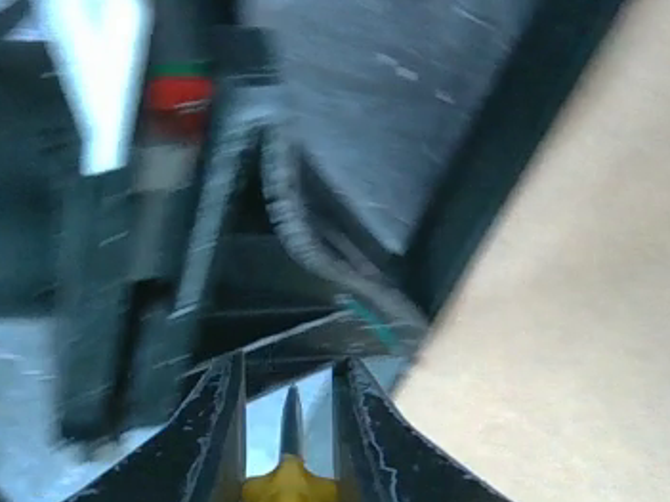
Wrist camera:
Q: Report the depth value at pixel (x=27, y=422).
A: 379 millimeters
Q: Does pixel (x=548, y=495) appear closer to the camera than pixel (x=119, y=321) in this picture?
A: No
Q: Estimate the distance from the camera to pixel (x=481, y=83).
A: 235 millimeters
Q: Which is the far one, pixel (x=96, y=306) or pixel (x=583, y=445)?
A: Pixel (x=583, y=445)
Q: How far does pixel (x=657, y=392) lie from the point of view of this shot?
A: 210 millimeters
